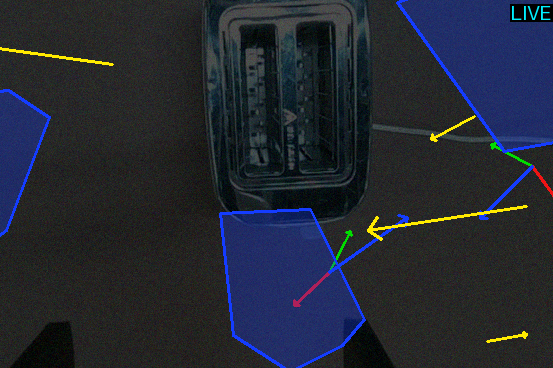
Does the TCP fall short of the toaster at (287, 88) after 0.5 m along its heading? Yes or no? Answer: no
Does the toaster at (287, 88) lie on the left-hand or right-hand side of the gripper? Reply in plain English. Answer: From what I can see, right.
